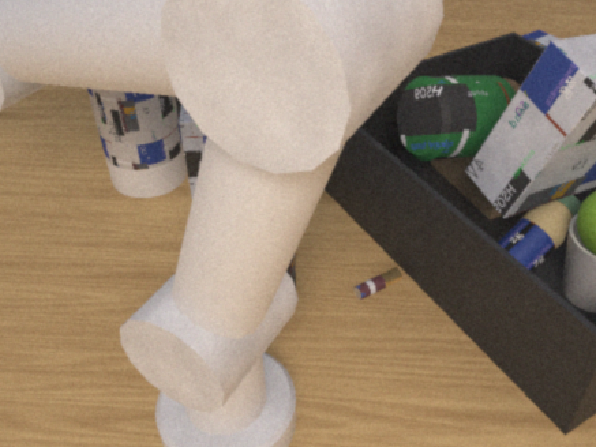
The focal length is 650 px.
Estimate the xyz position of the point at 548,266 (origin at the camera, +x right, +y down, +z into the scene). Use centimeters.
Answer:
(26.2, 4.5, 65.7)

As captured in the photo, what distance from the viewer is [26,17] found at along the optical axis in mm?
411

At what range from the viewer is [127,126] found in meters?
0.70

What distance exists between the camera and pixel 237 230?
0.33 m

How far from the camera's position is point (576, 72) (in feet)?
1.52

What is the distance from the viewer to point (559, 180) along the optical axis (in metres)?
0.56

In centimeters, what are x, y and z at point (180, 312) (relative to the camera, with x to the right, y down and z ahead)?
(-7.2, 5.5, 40.6)

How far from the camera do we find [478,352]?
0.58 meters

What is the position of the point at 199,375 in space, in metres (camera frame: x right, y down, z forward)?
(-0.061, 0.095, 0.410)

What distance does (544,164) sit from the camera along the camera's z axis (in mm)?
509

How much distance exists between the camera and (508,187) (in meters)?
0.55

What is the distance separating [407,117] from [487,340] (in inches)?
9.04

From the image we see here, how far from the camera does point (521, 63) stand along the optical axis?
807 mm
